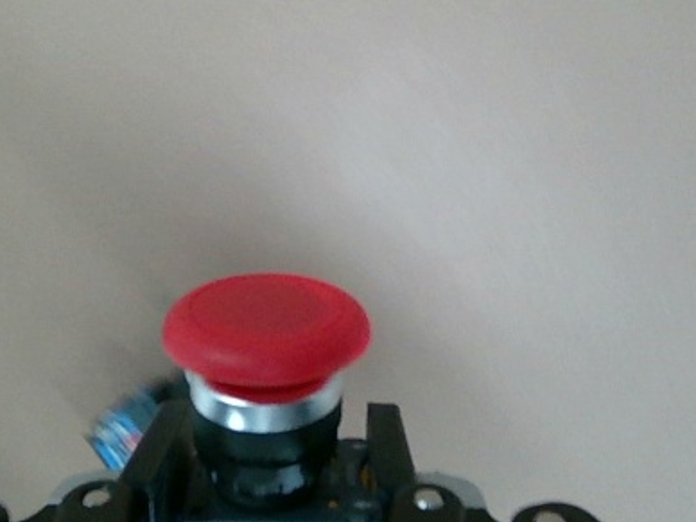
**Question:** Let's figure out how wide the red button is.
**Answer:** 3.8 cm, roughly.

